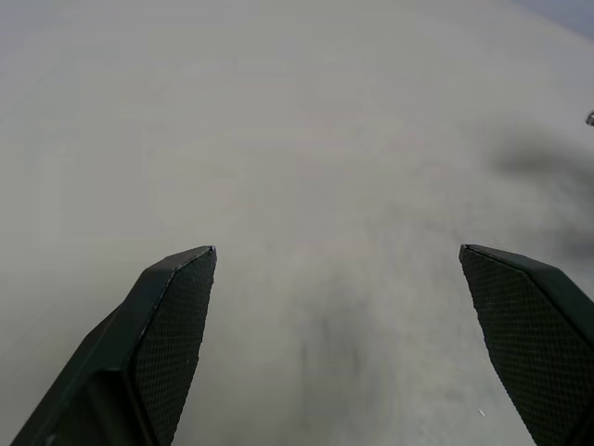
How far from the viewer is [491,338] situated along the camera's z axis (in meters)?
0.09

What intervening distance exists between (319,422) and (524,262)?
9.3 cm

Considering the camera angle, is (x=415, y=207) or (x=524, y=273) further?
(x=415, y=207)

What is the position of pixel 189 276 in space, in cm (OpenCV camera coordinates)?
(-2.4, 1.2, 8.2)

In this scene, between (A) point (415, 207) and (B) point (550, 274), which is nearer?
(B) point (550, 274)

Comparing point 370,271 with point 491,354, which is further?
point 370,271

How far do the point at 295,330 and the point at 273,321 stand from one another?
1.0 centimetres

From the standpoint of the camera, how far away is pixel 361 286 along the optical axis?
175 millimetres

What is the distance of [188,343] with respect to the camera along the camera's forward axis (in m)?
0.08

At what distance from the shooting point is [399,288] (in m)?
0.18

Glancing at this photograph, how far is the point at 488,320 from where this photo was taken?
8.9 centimetres

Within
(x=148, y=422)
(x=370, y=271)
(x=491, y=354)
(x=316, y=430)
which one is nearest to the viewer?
(x=148, y=422)

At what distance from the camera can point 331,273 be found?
0.18 m

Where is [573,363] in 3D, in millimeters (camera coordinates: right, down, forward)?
(47, 24, 61)

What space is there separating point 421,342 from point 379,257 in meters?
0.05

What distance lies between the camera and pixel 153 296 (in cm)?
6.7

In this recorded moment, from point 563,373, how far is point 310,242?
13.1cm

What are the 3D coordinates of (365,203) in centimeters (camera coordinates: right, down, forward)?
(4.0, -1.2, 21.3)

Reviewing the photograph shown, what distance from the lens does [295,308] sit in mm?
161

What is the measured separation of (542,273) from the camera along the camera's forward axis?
0.236 feet

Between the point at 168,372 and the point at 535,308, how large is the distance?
7.2 centimetres

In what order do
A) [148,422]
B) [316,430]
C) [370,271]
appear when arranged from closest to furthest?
[148,422]
[316,430]
[370,271]
